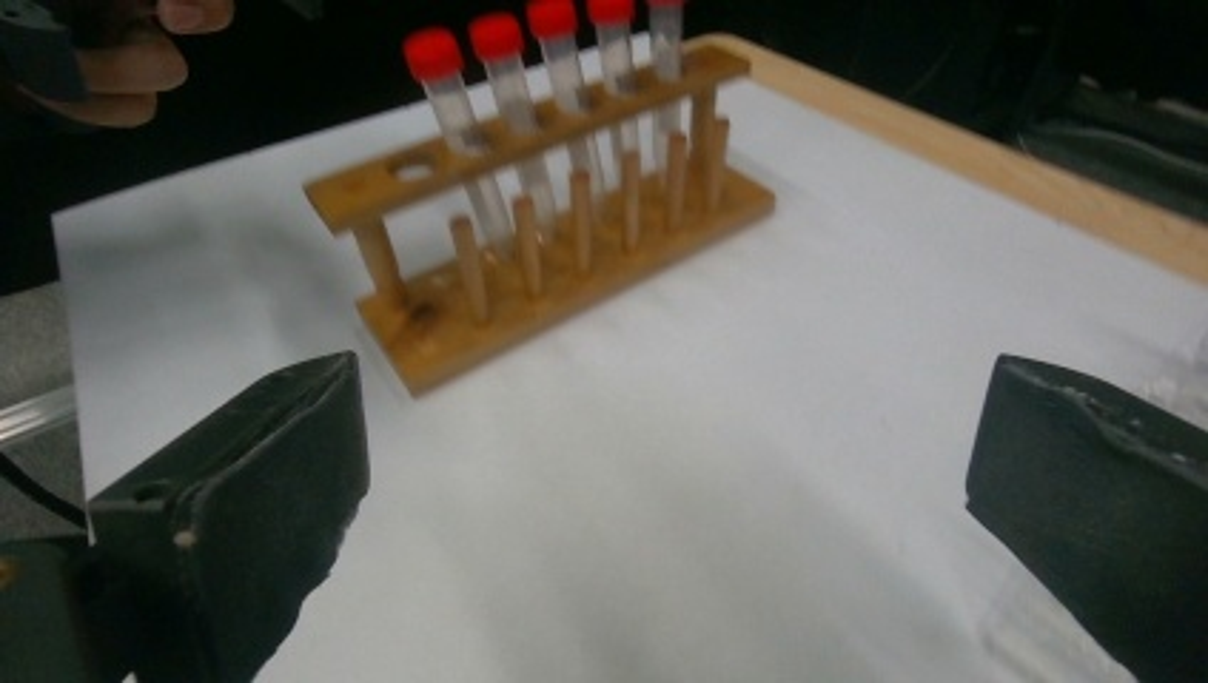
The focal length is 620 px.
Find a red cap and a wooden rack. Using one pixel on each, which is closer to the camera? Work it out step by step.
Red cap: pixel (428, 46), depth ≈ 24.3 cm
Wooden rack: pixel (445, 317), depth ≈ 30.7 cm
Compare the depths: 24.3 < 30.7
Closer to the camera: red cap
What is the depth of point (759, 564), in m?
0.229
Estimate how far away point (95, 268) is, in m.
0.370
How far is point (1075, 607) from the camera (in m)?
0.071
